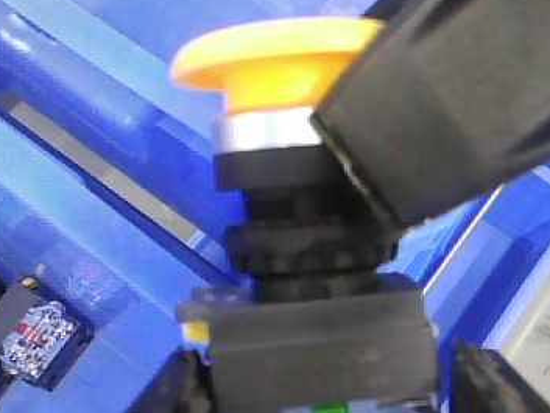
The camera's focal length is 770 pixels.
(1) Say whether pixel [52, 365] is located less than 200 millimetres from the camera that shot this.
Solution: no
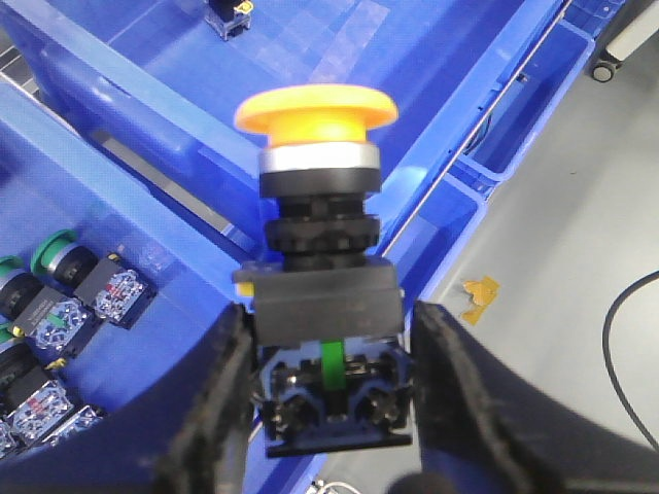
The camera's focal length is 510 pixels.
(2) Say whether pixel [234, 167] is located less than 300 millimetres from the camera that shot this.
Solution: yes
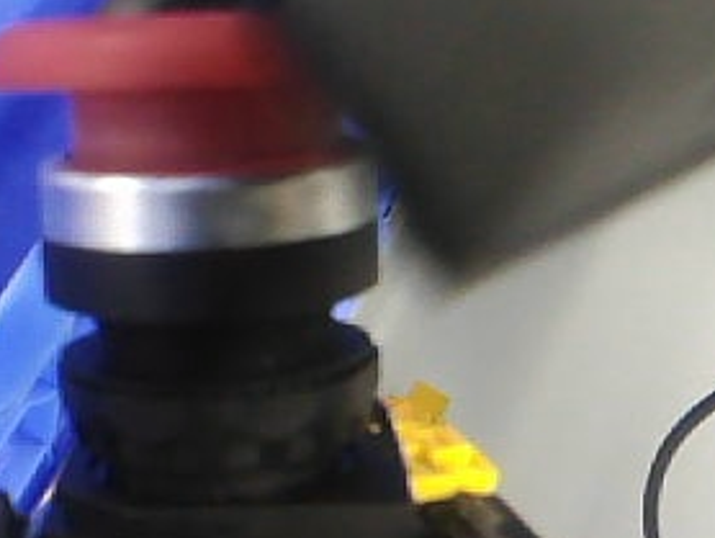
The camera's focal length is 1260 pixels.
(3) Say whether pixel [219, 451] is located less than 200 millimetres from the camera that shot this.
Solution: yes
